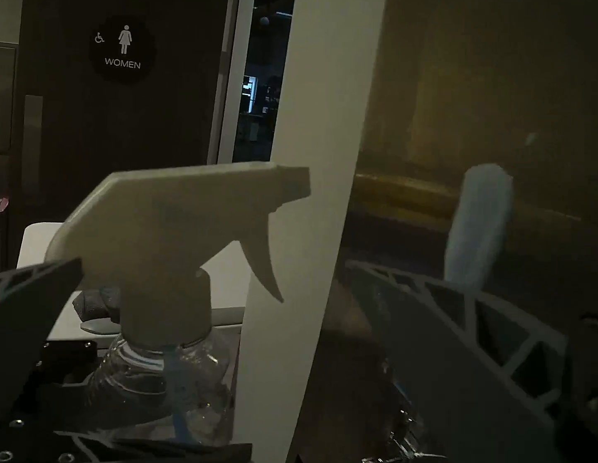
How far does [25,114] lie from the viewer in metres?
1.458

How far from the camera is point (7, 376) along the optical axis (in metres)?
0.075

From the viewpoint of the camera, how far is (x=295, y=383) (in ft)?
1.458

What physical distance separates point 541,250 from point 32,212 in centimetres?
193.5

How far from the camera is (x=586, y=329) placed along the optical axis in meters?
0.066

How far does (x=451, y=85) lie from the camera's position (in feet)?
0.831

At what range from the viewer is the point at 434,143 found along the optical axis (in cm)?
26.9

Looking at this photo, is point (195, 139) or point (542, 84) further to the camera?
point (195, 139)

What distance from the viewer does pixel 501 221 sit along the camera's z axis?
0.230 meters

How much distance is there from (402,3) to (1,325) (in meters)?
0.315

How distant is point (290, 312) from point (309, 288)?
0.049m

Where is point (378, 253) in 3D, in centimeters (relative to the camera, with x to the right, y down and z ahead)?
(6.0, 1.7, 32.1)

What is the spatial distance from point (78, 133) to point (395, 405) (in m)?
1.730

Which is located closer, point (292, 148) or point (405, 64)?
point (405, 64)

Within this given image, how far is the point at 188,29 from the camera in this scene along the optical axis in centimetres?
166.4

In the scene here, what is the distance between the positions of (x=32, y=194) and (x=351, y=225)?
68.93 inches

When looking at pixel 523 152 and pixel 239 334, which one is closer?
pixel 523 152

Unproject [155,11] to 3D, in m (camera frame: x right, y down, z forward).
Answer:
(-0.603, -0.954, 1.560)

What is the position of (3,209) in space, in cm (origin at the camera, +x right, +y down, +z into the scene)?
(-141.0, -6.6, 169.5)

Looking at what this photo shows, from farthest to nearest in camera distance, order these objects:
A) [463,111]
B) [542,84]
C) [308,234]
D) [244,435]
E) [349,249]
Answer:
[244,435] > [308,234] > [349,249] > [463,111] > [542,84]

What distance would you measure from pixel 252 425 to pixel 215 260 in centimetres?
39.6

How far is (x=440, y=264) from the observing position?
0.881 ft

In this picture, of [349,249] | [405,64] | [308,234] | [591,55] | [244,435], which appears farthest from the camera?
[244,435]
